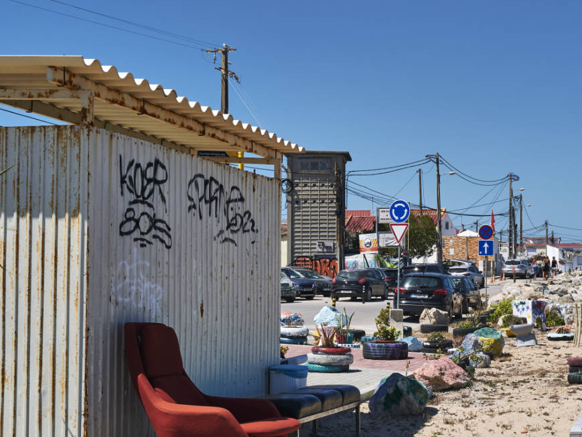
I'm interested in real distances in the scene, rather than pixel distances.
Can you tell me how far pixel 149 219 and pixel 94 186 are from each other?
774mm

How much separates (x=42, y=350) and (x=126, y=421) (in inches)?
35.5

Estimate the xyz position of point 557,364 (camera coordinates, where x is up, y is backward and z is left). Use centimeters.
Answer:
(-269, -1462, -489)

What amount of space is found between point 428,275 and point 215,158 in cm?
1532

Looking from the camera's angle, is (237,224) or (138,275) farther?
(237,224)

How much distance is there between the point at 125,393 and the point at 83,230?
4.60ft

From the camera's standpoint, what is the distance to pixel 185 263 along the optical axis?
25.6 feet

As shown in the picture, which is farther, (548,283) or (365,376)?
(548,283)

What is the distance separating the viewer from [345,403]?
8428 millimetres

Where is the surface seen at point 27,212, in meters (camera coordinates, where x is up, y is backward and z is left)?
(0.03, -6.69, 1.99)

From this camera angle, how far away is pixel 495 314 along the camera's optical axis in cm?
2120

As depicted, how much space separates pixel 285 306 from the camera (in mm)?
31786

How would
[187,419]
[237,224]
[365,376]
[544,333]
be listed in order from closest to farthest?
[187,419]
[237,224]
[365,376]
[544,333]

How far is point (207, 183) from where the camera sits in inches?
322

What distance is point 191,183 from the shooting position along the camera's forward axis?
788 cm

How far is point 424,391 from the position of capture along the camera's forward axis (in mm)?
10156

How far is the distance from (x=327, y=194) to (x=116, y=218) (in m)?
47.7

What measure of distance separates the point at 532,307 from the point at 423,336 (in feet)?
10.6

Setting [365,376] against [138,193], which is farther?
[365,376]

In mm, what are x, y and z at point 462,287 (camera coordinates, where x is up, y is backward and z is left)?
(-2338, -27437, -5790)

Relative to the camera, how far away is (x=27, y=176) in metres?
6.71

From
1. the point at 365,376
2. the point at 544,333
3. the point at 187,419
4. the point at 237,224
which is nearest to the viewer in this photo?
the point at 187,419

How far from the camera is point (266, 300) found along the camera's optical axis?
9547 mm
